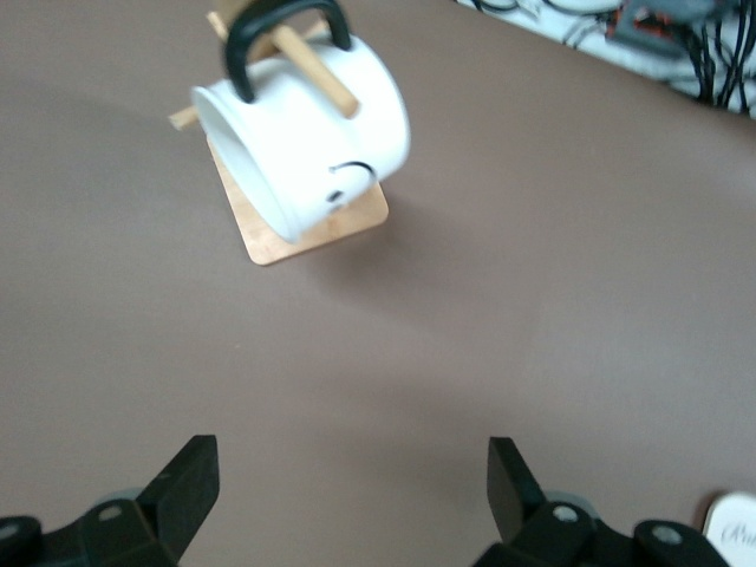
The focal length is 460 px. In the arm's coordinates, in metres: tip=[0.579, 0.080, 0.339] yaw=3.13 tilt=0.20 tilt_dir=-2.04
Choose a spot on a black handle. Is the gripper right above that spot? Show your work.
Black handle: at (240, 34)
Where the gripper would land: (346, 373)
Error right in the image: about -0.045 m
Error up in the image: about 0.173 m
Image right, in the arm's axes = (cos(yaw), sin(yaw)) = (cos(3.13), sin(3.13)) = (-1.000, 0.012)
Image up, in the arm's axes = (-sin(yaw), cos(yaw)) = (-0.012, -1.000)
Move = error right * image right + error up * image up = -0.045 * (-1.000, 0.012) + 0.173 * (-0.012, -1.000) = (0.043, -0.174) m
Goal = tip + move = (0.579, 0.080) + (0.043, -0.174) = (0.622, -0.094) m
Length of the move = sqrt(0.043^2 + (-0.174)^2) = 0.179 m
Lined up (within 0.02 m)? 0.179 >= 0.02, so no
